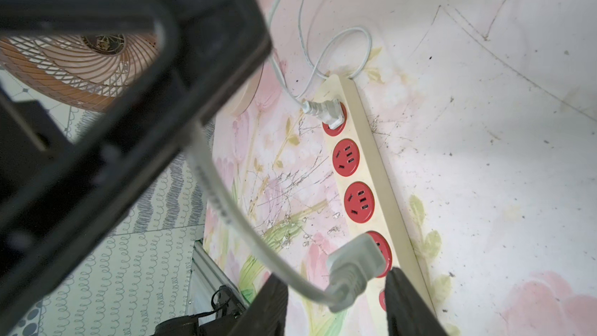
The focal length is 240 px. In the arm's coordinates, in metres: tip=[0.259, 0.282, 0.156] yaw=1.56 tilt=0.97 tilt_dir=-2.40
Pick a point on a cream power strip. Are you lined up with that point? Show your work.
Cream power strip: at (365, 172)
Going straight down, the gripper lands at: (335, 281)
Offset right in the picture ≈ -0.073 m (as if seen from straight overhead; perspective puts the point's pixel right of the landing spot)
Offset up in the picture ≈ 0.050 m
Picture right, in the arm's axes = (cos(yaw), sin(yaw)) = (cos(1.56), sin(1.56)) = (0.011, 1.000)
Picture up, in the arm's axes = (-sin(yaw), cos(yaw)) = (-1.000, 0.011)
Move = offset right × picture right + offset up × picture up = -0.073 × (0.011, 1.000) + 0.050 × (-1.000, 0.011) = (-0.051, -0.072) m
Target = tip + move = (0.259, 0.282) + (-0.051, -0.072) = (0.208, 0.210) m
Length of the move = √((-0.051)² + (-0.072)²) = 0.088 m
Lined up (within 0.02 m)? 0.088 ≥ 0.02, so no
